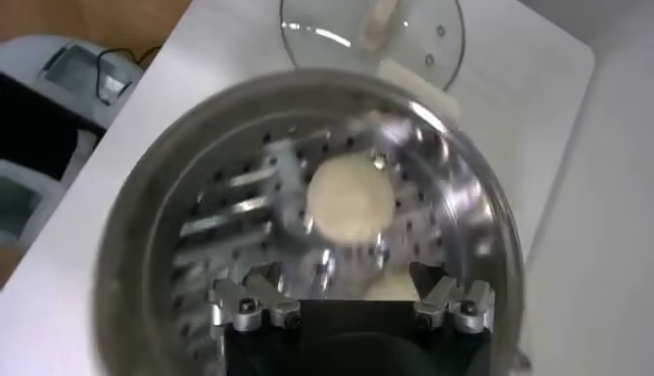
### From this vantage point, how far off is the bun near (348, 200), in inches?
About 10.5 inches from the camera.

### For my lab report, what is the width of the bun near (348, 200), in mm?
Close to 73 millimeters.

